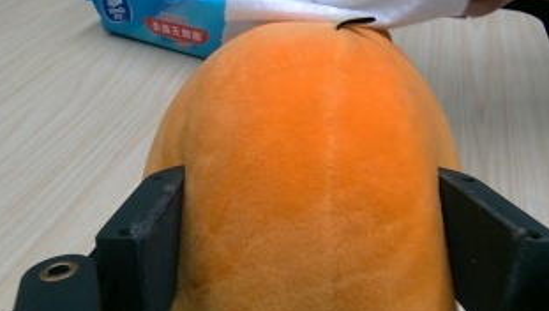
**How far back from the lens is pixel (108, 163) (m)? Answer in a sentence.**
The range from the camera to pixel (108, 163) is 0.235 metres.

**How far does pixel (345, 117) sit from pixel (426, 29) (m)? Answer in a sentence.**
Measured in 3D, the distance from pixel (426, 29) to pixel (345, 117) is 0.339 metres.

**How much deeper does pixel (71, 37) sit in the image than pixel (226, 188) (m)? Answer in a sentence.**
Seen from the camera, pixel (71, 37) lies further off than pixel (226, 188) by about 0.274 metres.

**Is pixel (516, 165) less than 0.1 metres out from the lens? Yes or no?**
no

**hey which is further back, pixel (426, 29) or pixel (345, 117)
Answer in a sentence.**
Of pixel (426, 29) and pixel (345, 117), the one farther from the camera is pixel (426, 29).

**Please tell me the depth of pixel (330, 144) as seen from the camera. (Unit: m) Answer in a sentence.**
From the lens, pixel (330, 144) is about 0.078 metres away.

